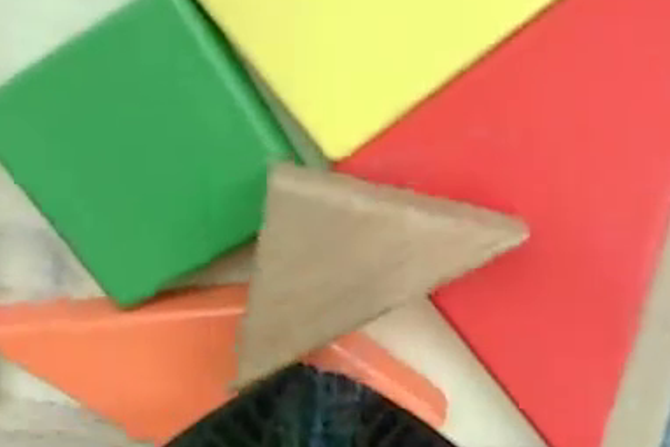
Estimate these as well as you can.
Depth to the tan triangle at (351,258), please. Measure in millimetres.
100 mm
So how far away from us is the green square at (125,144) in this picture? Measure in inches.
4.3 in
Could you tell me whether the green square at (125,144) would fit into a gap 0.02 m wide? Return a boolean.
false
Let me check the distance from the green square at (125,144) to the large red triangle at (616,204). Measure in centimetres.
6.9 cm
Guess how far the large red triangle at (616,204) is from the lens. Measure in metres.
0.112 m
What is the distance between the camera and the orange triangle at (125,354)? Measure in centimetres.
12.3 cm
